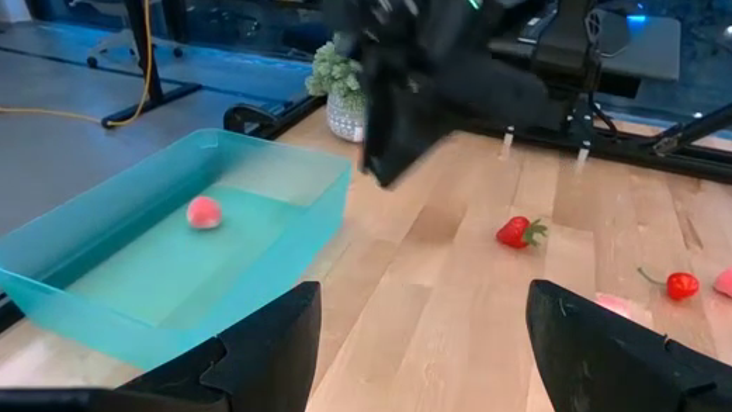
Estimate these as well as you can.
The direct distance between pixel 85,62 and the tupperware located at 142,293 works out to 4.420 m.
From the viewpoint of this photo, pixel 93,208 is 0.402 m away.
The distance from the camera to the tupperware located at 142,293 comes out to 0.387 m.
distance from pixel 58,378 to pixel 93,208 is roughly 0.147 m
Pixel 510,294 has a depth from the camera of 0.403 m.
Depth-wise, of pixel 58,378 and pixel 200,110, the nearer is pixel 58,378.
